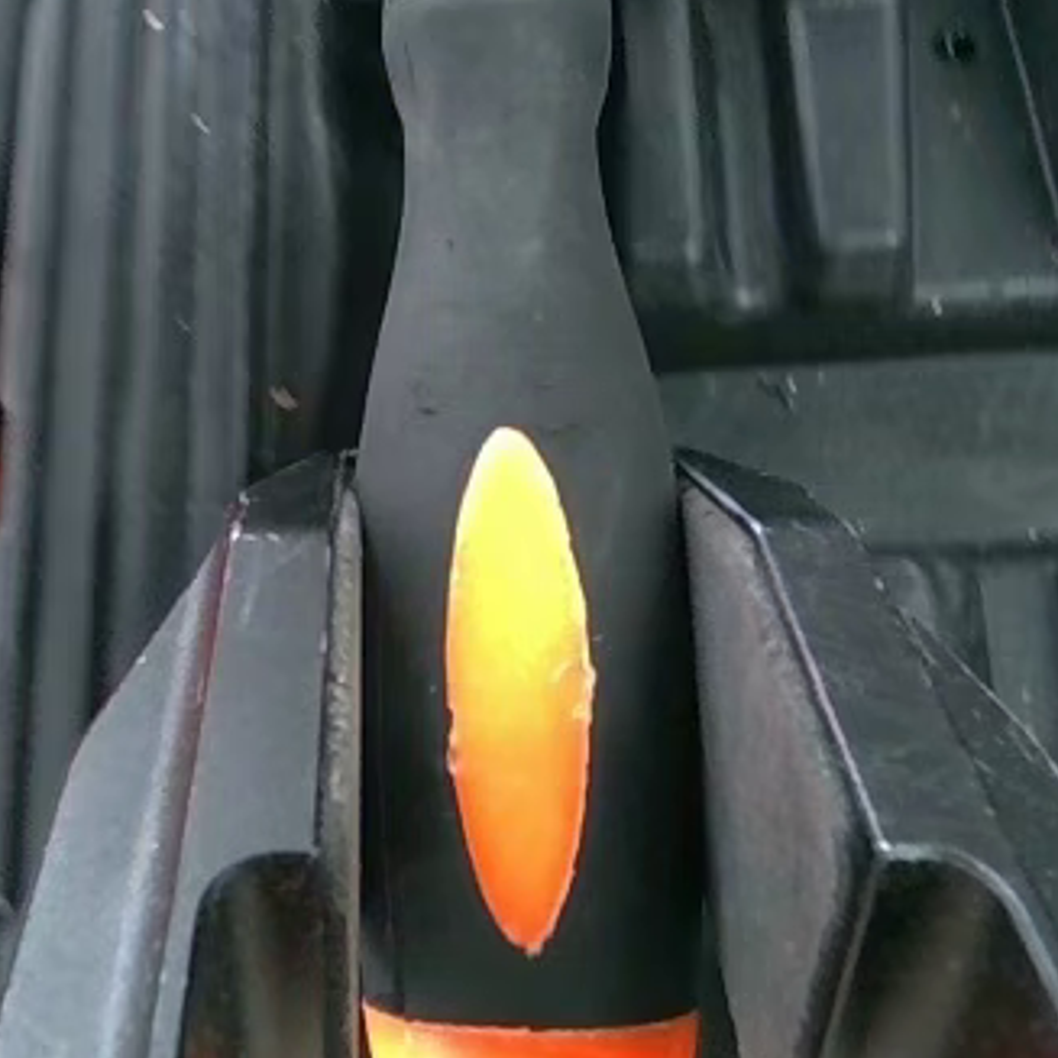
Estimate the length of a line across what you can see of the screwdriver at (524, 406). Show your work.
True span: about 1.9 cm
Endpoints: (366, 408), (657, 405)
Span in pixels = sqrt((657 - 366)^2 + (408 - 405)^2) = 291 px
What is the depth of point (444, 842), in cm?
7.7
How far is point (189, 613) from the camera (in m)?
0.07
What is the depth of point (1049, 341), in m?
0.11
